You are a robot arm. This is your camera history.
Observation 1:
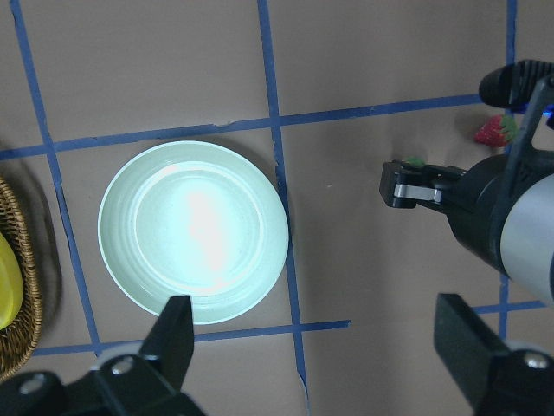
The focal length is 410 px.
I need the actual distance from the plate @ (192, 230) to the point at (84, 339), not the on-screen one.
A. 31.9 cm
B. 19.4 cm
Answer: B
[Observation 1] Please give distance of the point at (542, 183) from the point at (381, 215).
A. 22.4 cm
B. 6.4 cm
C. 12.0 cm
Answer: A
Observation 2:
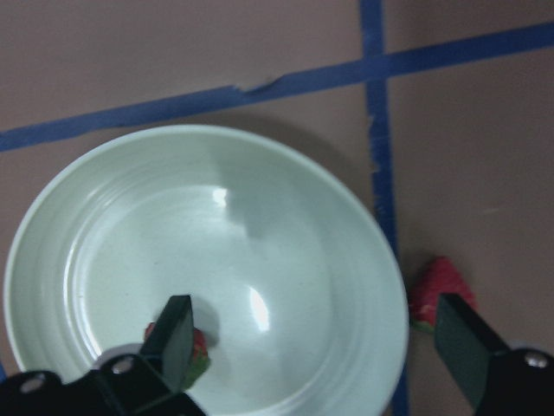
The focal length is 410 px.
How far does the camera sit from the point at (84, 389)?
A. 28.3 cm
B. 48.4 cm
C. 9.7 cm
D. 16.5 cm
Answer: C
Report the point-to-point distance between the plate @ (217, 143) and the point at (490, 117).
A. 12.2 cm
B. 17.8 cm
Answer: A
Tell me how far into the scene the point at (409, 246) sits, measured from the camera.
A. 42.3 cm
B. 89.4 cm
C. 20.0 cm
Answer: C
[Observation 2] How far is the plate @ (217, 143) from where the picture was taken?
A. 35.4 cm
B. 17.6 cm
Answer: B
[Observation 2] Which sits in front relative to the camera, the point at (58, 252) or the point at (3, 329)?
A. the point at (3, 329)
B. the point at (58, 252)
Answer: B
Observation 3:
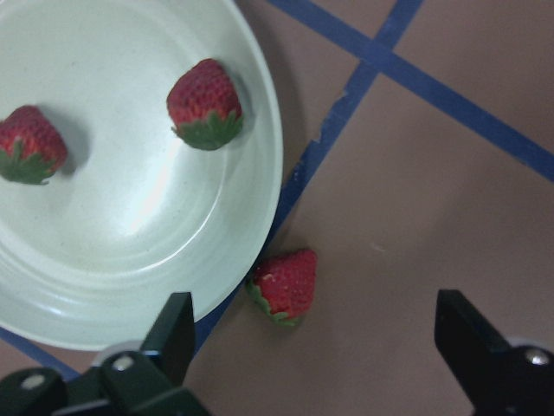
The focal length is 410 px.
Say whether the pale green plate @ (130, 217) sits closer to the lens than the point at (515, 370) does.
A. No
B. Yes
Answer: A
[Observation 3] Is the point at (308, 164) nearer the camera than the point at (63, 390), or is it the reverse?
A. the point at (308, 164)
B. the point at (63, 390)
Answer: B
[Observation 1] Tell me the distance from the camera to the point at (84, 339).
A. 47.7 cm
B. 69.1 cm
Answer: A
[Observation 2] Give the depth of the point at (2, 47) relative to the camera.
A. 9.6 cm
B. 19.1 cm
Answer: B
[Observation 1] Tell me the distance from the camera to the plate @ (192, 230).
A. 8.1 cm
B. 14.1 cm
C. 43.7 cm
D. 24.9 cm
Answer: C
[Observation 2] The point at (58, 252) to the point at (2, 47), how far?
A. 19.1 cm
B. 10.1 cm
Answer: B
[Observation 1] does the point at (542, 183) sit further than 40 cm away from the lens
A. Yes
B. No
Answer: B
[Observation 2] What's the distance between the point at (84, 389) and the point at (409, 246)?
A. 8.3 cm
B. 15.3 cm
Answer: B
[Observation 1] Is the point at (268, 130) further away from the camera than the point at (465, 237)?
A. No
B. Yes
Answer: B
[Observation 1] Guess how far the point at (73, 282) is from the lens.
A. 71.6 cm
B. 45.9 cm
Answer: B
